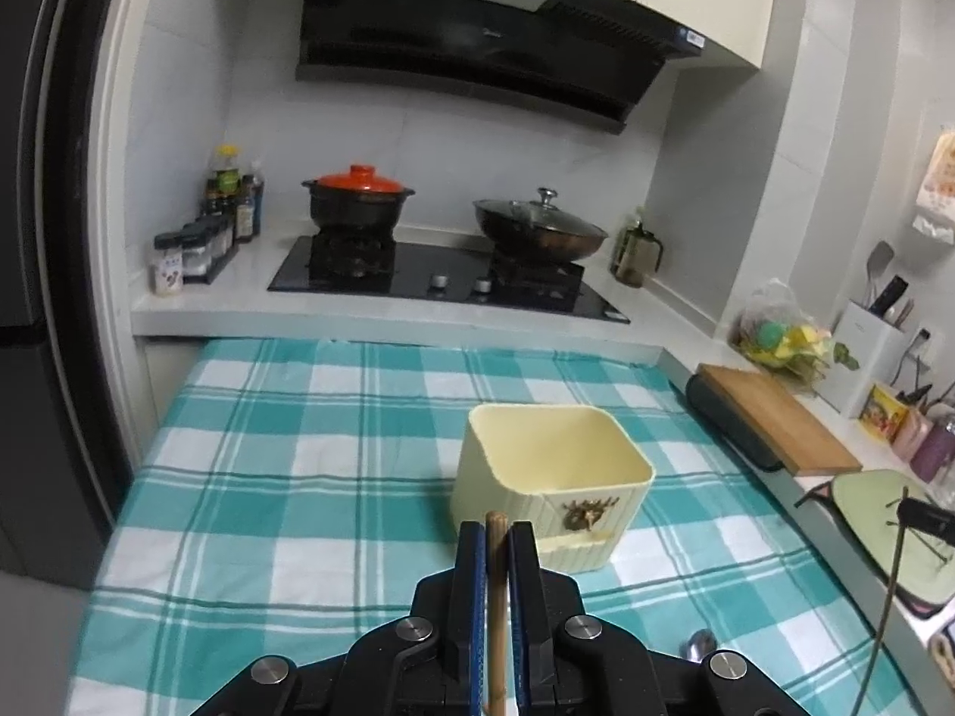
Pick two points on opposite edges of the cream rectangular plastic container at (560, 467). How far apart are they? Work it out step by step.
True size: about 17.3 cm
Edge pixels: (464, 437), (633, 516)
Size in pixels = sqrt((633 - 464)^2 + (516 - 437)^2) = 187 px
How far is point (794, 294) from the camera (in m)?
0.978
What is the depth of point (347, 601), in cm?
37.2
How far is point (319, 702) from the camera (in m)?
0.065
